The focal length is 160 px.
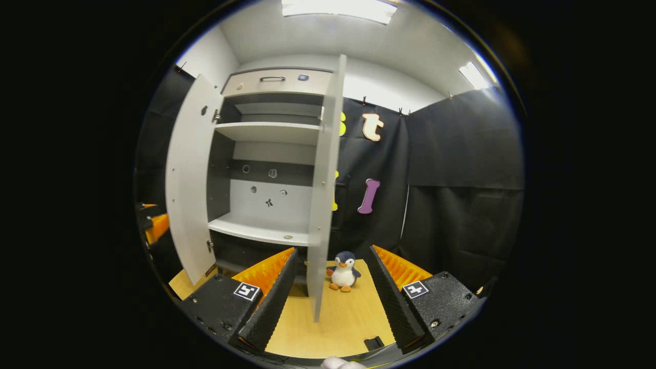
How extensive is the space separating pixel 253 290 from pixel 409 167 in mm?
1285

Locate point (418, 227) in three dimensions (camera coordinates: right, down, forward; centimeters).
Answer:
(69.4, 26.9, 101.4)

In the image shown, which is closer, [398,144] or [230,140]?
[230,140]

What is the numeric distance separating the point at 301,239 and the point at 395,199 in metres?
0.886

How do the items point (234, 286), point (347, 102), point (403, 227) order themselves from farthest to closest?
point (403, 227) → point (347, 102) → point (234, 286)

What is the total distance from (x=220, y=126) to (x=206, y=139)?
7.9 cm

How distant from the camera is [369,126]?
1.004m

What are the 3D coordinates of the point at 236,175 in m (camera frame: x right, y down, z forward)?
(-0.442, -0.116, 0.643)

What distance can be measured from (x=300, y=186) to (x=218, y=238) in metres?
0.491

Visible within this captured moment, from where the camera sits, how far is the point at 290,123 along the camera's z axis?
1.407ft

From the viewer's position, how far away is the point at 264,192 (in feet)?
2.232

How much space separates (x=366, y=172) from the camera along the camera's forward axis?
1.050 meters

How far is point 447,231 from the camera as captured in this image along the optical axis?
756 mm

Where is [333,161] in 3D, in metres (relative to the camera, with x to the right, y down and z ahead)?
(0.010, -0.070, 0.268)

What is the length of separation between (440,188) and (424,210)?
22.8 cm

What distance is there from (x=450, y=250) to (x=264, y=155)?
1.273 meters

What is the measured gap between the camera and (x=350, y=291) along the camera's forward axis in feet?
1.880

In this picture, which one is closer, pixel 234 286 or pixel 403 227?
pixel 234 286

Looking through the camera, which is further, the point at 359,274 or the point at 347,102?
the point at 347,102

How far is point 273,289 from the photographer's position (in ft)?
0.259

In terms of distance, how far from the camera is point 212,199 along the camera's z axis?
51.4 cm

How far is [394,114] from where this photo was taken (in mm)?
1025

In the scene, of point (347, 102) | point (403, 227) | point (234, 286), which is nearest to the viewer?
point (234, 286)
